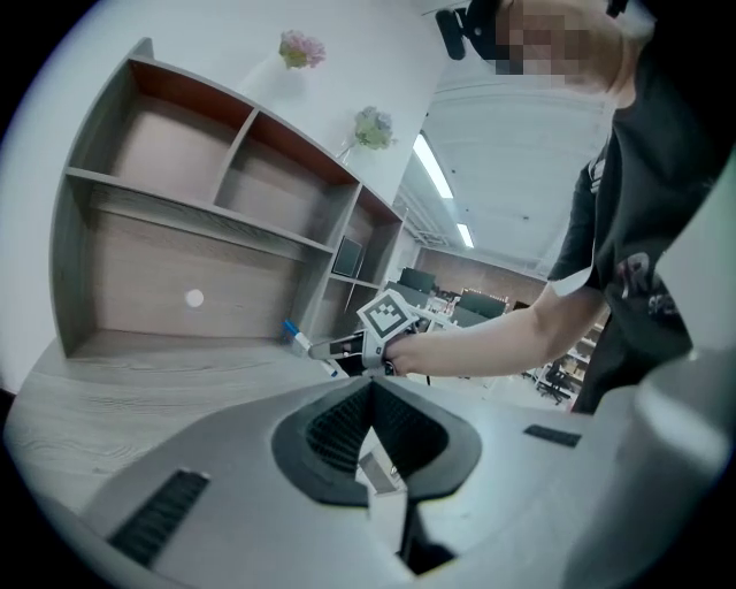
Would the point at [419, 297] be more than 1.3 m from the camera in this shot? Yes.
Measure the point at [452, 206] to the point at [412, 251], straight line. (Unit: metres) A rough figure will do. 1.9
How far does the point at [248, 315] lie from the point of view of this shot? (Unit: metres) A rough figure will do. 0.4
Give the depth of the point at [452, 206] relative to the camera. (Unit: metres) A rough figure will do. 2.5
The point at [412, 251] and the point at [317, 320]: which of them is farther from the lens? point at [412, 251]
Need depth of the point at [521, 258] from the camera. (Unit: metres) A rough figure will do. 3.2
